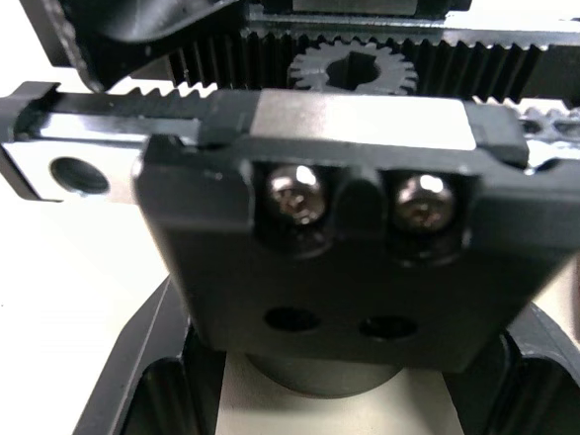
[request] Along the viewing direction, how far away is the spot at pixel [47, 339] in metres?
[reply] About 0.09 meters
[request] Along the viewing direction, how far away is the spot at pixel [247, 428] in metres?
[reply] About 0.08 meters
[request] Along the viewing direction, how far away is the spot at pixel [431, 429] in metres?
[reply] About 0.08 meters
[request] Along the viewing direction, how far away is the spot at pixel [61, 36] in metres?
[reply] About 0.05 meters
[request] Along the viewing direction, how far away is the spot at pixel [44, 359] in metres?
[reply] About 0.09 meters
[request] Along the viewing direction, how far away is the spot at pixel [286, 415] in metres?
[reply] About 0.08 meters
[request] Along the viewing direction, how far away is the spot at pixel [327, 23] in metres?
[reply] About 0.06 meters
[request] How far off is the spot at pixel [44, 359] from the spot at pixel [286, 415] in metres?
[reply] About 0.06 meters
